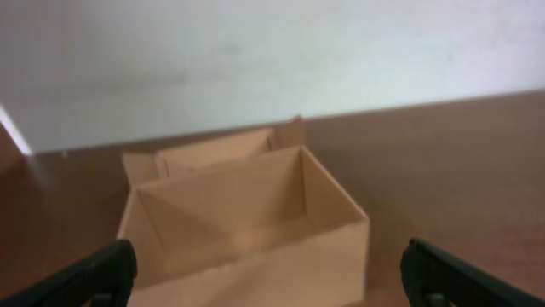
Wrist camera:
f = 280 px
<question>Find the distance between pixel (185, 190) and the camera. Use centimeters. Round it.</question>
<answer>30 cm</answer>
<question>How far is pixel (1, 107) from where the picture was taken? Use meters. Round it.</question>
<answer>0.60 m</answer>
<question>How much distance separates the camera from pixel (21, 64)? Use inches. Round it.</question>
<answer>22 in</answer>
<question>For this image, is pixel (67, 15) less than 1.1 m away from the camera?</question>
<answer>yes</answer>
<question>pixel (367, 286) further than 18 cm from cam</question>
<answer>yes</answer>
